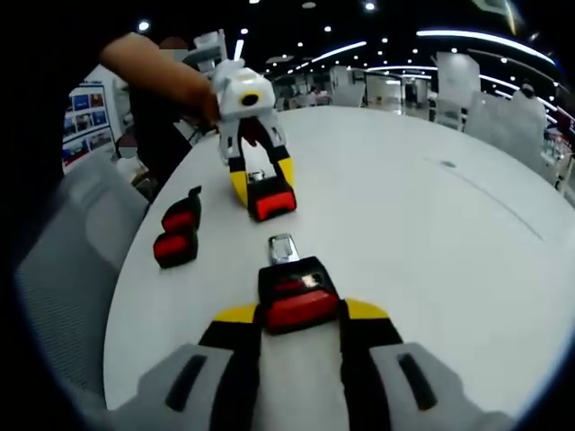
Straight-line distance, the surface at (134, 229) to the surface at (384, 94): 254 inches.
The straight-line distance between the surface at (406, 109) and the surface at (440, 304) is 243 inches.
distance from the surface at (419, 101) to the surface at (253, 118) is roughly 239 inches
